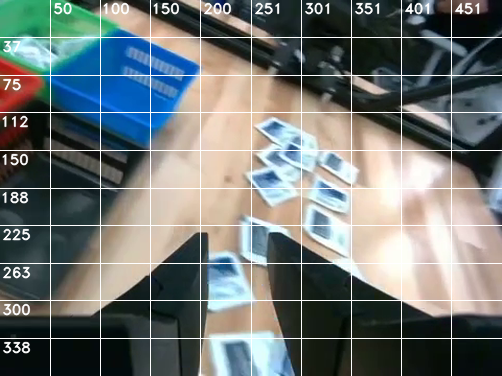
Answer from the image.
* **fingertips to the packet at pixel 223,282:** 187 mm
